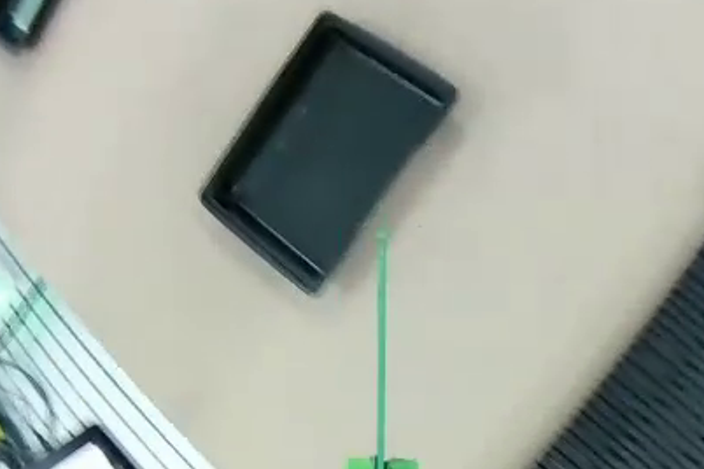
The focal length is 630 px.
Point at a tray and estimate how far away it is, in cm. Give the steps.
Location: (352, 105)
Endpoints: (254, 249), (393, 49)
Apparent size = sqrt((393 - 254)^2 + (249 - 49)^2) = 244 px
Physical size ≈ 19.0 cm
Depth = focal length * physical size / apparent size = 630 * 19.0 / 244 = 49.1 cm
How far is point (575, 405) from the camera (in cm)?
43.0
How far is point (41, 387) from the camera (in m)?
0.822
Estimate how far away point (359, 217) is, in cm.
48.5
